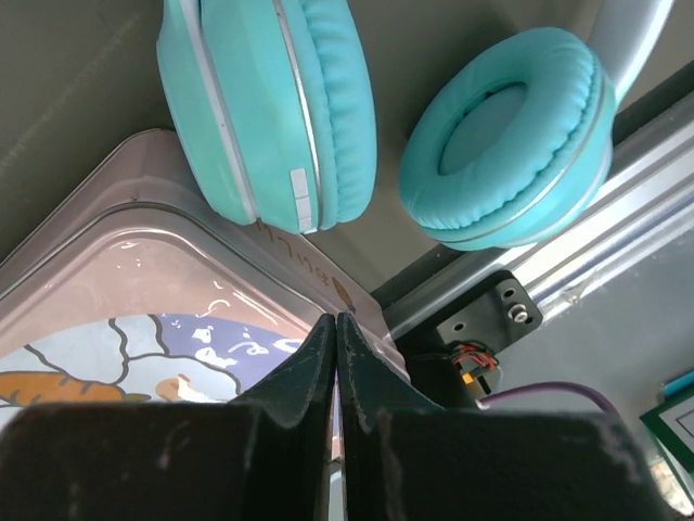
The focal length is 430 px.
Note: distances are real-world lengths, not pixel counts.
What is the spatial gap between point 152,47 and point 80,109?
3.8cm

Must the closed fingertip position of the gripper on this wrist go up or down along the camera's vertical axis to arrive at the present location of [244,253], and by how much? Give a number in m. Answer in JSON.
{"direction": "up", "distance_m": 0.024}

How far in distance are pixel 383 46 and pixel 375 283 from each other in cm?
13.4

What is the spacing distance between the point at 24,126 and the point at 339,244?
14.8 cm

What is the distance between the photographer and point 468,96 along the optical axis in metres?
0.180

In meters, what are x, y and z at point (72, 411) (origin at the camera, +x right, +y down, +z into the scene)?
(-0.022, 0.012, 0.033)

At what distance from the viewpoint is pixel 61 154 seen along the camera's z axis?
0.566 ft

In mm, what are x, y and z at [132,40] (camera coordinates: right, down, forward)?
(-79, -82, 154)

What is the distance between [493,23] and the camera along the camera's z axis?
0.181m

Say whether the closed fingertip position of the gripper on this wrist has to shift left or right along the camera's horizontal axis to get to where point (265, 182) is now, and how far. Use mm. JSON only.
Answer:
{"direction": "left", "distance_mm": 20}

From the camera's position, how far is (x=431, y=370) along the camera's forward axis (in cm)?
28.3

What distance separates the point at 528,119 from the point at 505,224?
36 mm

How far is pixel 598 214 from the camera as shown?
269 millimetres

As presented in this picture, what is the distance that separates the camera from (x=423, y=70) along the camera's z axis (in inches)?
7.36

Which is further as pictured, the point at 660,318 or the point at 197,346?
the point at 660,318

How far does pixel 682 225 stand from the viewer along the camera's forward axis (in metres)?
0.292

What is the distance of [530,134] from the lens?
0.457 ft

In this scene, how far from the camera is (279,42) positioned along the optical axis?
10.4 centimetres

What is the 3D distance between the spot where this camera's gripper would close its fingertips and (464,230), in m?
0.060

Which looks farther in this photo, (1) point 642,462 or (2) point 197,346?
(2) point 197,346

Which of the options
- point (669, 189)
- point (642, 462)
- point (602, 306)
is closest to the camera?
point (642, 462)

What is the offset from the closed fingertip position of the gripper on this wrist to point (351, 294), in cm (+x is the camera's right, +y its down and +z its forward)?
(0.6, -0.3, 8.5)

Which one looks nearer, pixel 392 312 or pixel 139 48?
pixel 139 48

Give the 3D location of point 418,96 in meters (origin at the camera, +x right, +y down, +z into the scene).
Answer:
(0.033, -0.077, 0.194)

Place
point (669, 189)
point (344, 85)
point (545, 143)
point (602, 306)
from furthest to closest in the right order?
point (602, 306) > point (669, 189) > point (545, 143) > point (344, 85)

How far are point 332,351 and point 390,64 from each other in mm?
133

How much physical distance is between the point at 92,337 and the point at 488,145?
0.161 m
